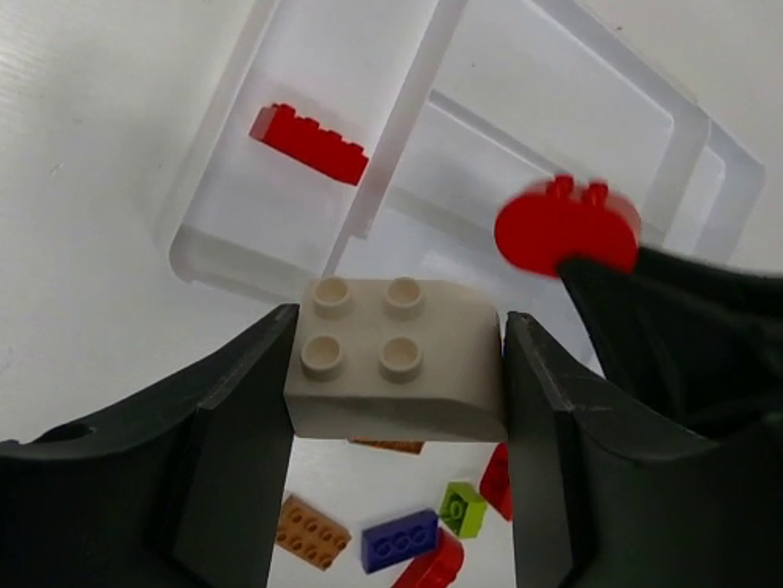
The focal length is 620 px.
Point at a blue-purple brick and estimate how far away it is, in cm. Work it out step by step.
Pixel: (394, 541)
Endpoints: (363, 553), (436, 526)
Size in the image = √((436 - 363)² + (553 - 526)²) = 78 px
Actual size ≈ 6.3 cm
Distance = focal length · actual size / size in the image = 620 · 6.3 / 78 = 50.1 cm
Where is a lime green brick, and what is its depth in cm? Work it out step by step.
Pixel: (463, 507)
Endpoints: (455, 534), (470, 484)
Size in the image = √((470 - 455)² + (534 - 484)²) = 52 px
Actual size ≈ 4.1 cm
Distance = focal length · actual size / size in the image = 620 · 4.1 / 52 = 48.9 cm
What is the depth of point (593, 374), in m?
0.10
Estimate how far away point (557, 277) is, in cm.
27.7
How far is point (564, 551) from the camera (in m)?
0.08
